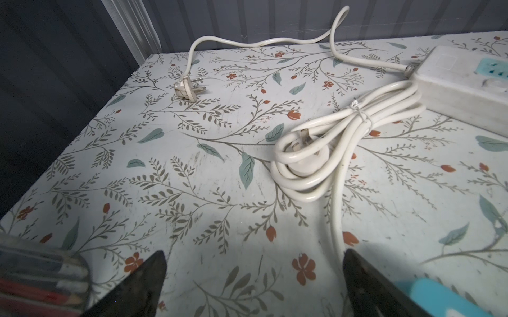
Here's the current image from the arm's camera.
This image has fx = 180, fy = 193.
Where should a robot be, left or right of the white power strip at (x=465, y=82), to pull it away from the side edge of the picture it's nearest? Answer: left
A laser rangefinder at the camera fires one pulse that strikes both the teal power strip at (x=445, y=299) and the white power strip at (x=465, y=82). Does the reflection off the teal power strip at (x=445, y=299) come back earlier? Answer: yes
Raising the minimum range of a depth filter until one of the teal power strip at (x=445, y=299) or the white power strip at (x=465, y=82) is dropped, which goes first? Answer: the teal power strip
